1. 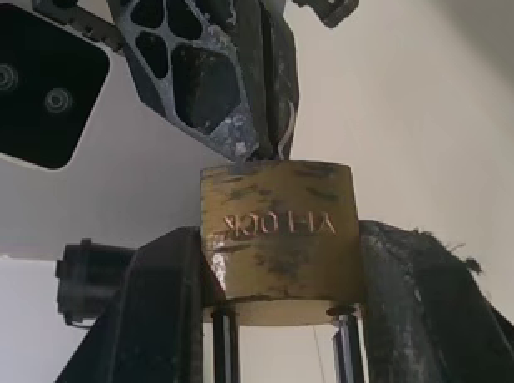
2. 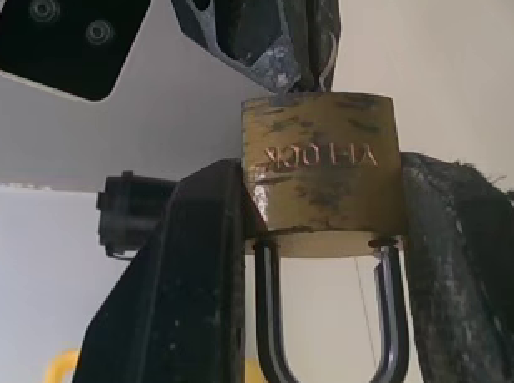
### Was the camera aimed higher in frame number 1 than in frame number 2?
Yes.

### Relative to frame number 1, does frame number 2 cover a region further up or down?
Down.

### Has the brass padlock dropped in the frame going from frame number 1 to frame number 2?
No.

